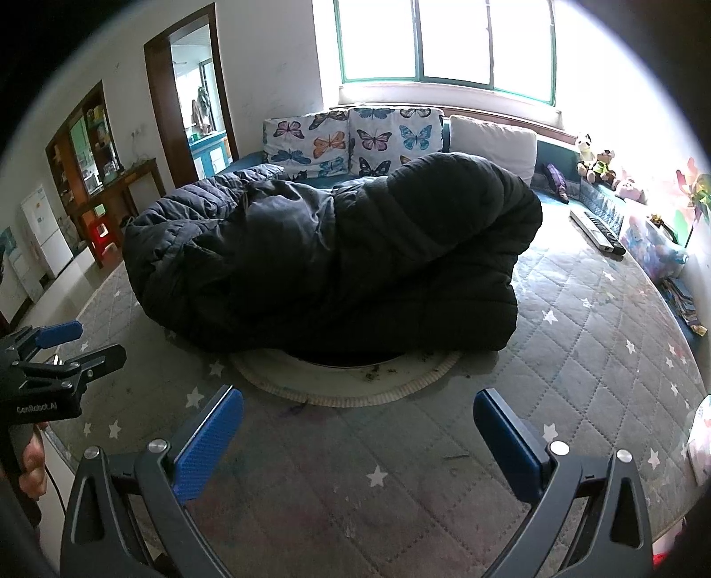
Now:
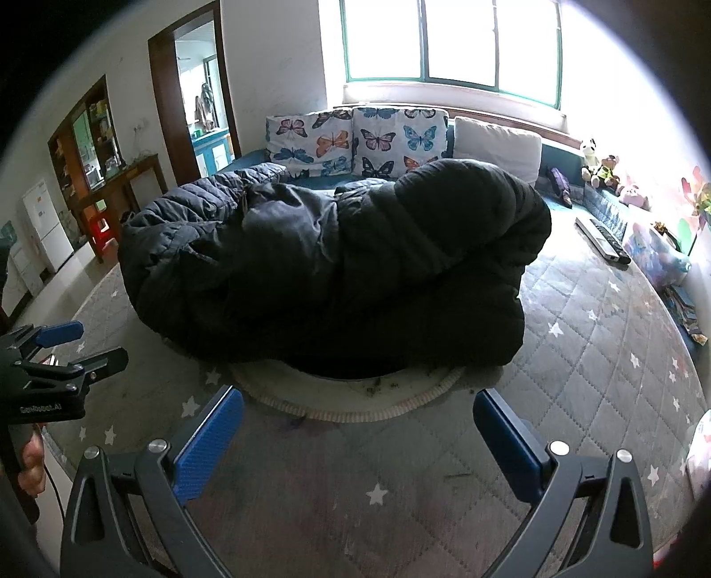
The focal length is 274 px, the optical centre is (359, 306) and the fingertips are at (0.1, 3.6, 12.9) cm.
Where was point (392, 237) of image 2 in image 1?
[385, 229]
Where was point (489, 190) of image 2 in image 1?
[475, 180]
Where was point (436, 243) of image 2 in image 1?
[427, 233]
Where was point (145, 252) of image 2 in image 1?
[150, 248]
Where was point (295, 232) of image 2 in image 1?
[294, 222]
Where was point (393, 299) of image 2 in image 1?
[388, 287]
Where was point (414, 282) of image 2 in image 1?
[408, 273]
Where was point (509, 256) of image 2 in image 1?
[500, 245]
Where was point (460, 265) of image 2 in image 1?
[452, 255]
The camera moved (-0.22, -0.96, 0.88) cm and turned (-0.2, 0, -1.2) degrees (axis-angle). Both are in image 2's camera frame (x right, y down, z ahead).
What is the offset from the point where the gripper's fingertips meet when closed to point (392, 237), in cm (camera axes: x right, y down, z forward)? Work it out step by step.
Match in image 1: (385, 229)
Lens distortion: too large to triangulate
Depth ≈ 16.2 cm
Right of the camera = (x − centre x) × depth ÷ focal length = (392 − 359) × 16.2 ÷ 274 = 2.0 cm
Down from the camera = (y − centre y) × depth ÷ focal length = (237 − 306) × 16.2 ÷ 274 = -4.1 cm
From the fingertips = (right, down, depth) − fingertips = (2.0, -4.1, 16.2) − (0.1, 3.6, 12.9) = (1.9, -7.7, 3.3) cm
Between the fingers? no
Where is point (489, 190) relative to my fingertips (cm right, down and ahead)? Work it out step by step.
Match in image 1: (475, 180)
Lens distortion: large, but it mostly cancels out here
Without the rotation = (475, 180) rotated by (0.2, 0, 1.2) degrees = (478, 181)
Parallax in x = 478 − 489 = -11 px
Pixels from centre = 478 − 359 = 119 px
Depth = (focal length × move right − pixels from centre × move ahead) ÷ parallax = (274 × (-0.22) − 119 × 0.88) ÷ (-11) = (-60.28 − 104.72) ÷ (-11) = -165 ÷ (-11) = 15.0 cm
Right of the camera ≈ 8.3 cm
Down from the camera ≈ -7.4 cm
From the fingertips = (right, down, depth) − fingertips = (8.3, -7.4, 15.0) − (0.1, 3.6, 12.9) = (8.2, -11.0, 2.1) cm
Between the fingers? no
